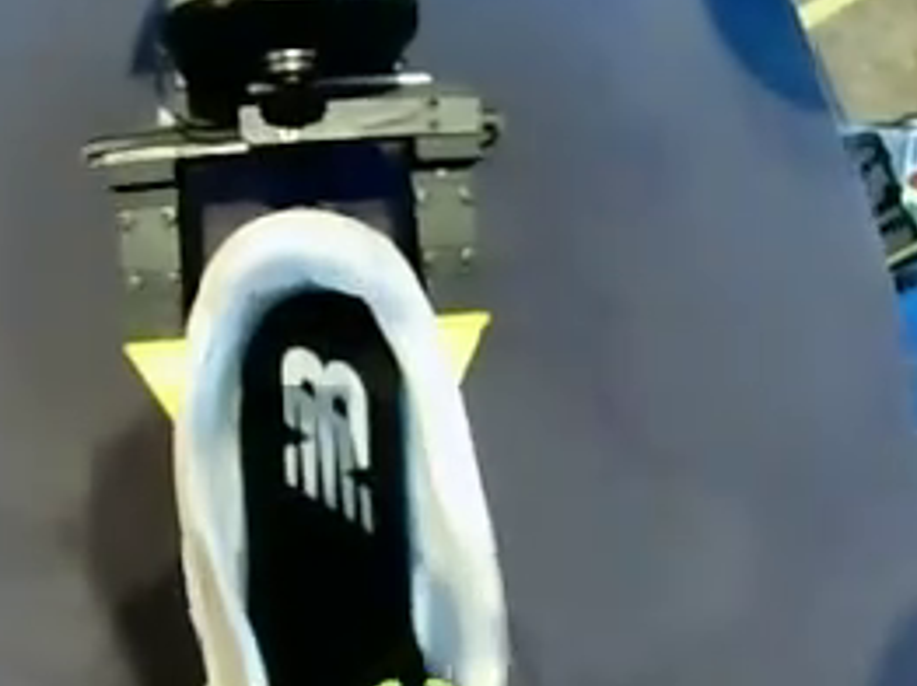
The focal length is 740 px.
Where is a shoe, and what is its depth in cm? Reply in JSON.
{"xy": [341, 568], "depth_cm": 24.4}
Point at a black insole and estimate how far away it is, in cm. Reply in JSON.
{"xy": [320, 418], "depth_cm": 24.5}
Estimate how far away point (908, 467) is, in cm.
33.0
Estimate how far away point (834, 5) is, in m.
1.333
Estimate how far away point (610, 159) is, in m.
0.320
